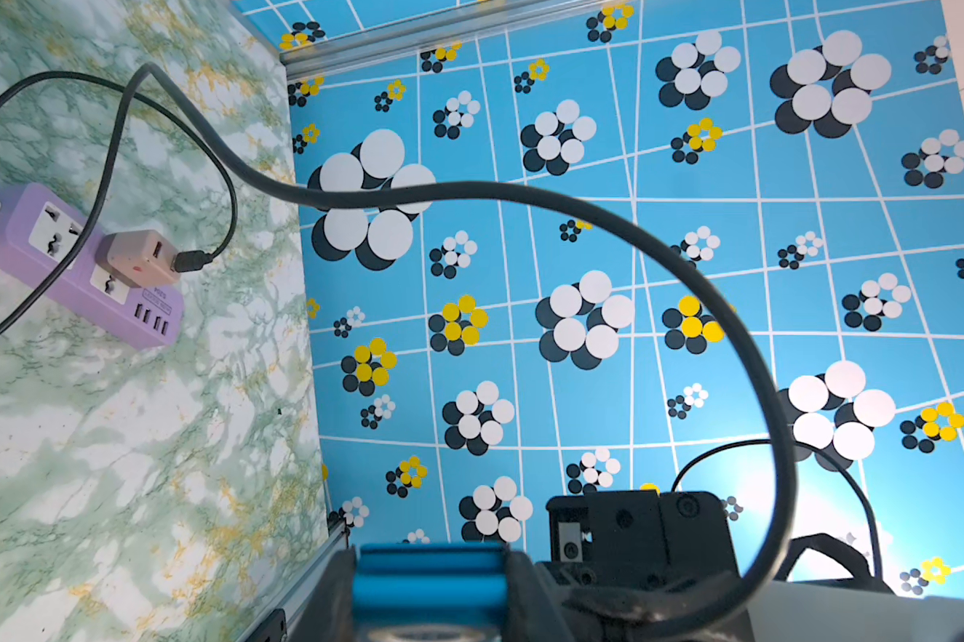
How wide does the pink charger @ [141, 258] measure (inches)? From the image, the width of the pink charger @ [141, 258] is estimated at 2.2 inches.
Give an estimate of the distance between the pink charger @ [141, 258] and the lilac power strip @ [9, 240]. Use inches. Between the pink charger @ [141, 258] and the lilac power strip @ [9, 240], the distance is 2.9 inches.
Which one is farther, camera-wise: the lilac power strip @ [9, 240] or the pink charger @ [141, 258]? As for the lilac power strip @ [9, 240] and the pink charger @ [141, 258], the farther away is the pink charger.
